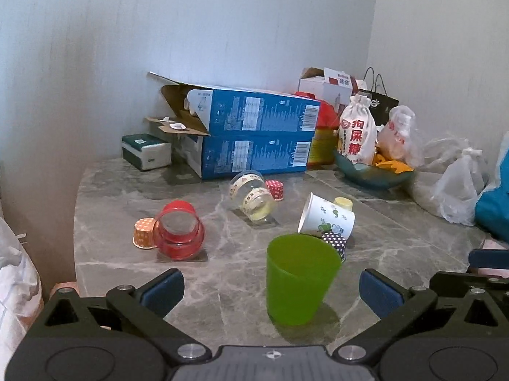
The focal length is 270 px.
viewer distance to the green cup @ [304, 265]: 28 cm
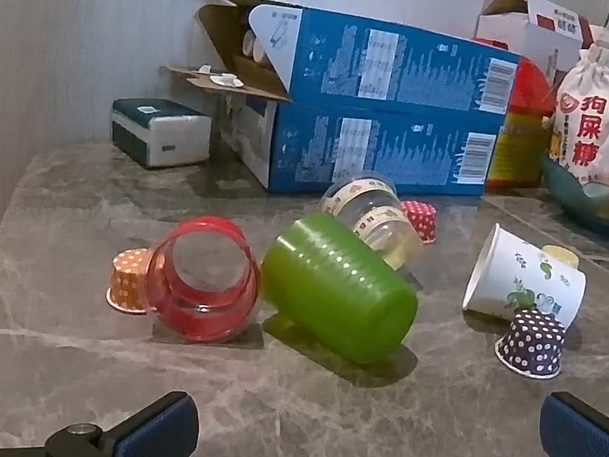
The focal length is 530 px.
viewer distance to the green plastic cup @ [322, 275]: 32 cm
